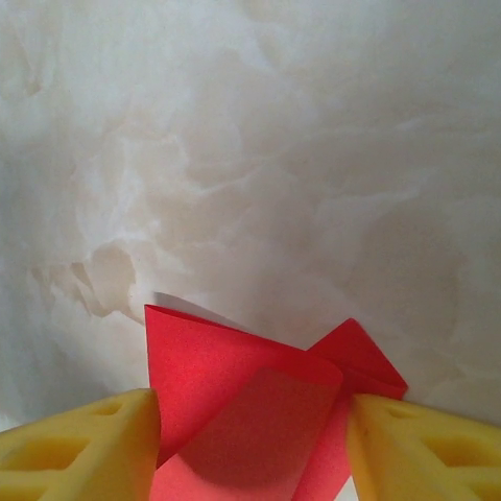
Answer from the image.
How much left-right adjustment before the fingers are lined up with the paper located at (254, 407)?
left: 2 millimetres
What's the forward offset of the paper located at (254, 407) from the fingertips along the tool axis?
9 millimetres
